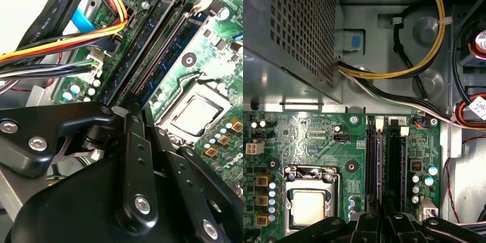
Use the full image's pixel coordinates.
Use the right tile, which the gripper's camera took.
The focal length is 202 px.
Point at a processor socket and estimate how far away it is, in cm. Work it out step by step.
Location: (310, 207)
Endpoints: (285, 200), (339, 199)
Size in the image = sqrt((339 - 285)**2 + (200 - 199)**2) = 54 px
Actual size ~ 4.9 cm
Depth = focal length * actual size / size in the image = 202 * 4.9 / 54 = 18.3 cm
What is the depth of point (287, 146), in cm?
18.9
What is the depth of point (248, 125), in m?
0.191
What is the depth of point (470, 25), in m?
0.134
